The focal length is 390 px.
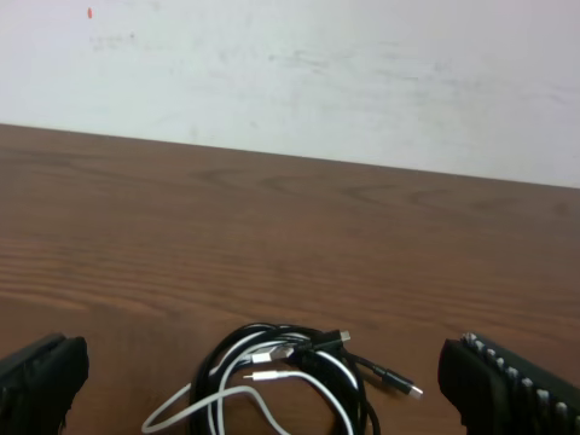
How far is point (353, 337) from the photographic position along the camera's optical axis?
1.061ft

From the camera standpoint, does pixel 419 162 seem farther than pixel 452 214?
Yes

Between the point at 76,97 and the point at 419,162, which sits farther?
the point at 419,162

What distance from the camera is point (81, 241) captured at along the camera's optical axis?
35.9 cm

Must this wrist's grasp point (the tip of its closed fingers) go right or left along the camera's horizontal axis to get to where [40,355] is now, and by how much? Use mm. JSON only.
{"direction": "left", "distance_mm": 46}

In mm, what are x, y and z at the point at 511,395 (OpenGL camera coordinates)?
(42, -34, -77)

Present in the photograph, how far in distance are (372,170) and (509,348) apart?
1.071 feet

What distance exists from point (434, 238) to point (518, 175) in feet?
0.983

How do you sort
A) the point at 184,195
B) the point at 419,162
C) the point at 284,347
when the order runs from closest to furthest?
the point at 284,347
the point at 184,195
the point at 419,162

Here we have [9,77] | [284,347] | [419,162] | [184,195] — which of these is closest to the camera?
[284,347]

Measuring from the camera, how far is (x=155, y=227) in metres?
0.398

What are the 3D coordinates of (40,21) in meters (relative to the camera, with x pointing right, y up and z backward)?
(-0.312, 0.246, -0.467)

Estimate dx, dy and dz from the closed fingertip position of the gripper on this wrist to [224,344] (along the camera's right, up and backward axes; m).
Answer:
(-0.038, -0.053, -0.170)

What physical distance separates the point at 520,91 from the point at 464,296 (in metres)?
0.369

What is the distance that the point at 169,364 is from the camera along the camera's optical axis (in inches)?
10.60

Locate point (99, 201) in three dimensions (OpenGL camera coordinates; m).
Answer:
(-0.210, 0.018, -0.419)

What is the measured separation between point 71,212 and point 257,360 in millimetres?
266

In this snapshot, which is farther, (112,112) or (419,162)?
(419,162)

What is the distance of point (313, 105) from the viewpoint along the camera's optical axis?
565 mm

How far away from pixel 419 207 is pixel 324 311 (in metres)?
0.260

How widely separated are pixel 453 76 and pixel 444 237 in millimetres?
244

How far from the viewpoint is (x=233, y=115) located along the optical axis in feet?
1.833

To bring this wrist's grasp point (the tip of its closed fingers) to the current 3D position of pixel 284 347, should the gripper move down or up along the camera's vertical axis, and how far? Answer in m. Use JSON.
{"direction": "down", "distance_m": 0.056}

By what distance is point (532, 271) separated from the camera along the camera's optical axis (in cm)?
45.5

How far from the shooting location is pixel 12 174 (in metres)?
0.432

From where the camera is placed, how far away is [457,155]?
0.636 metres

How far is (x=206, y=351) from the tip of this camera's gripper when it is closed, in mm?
208
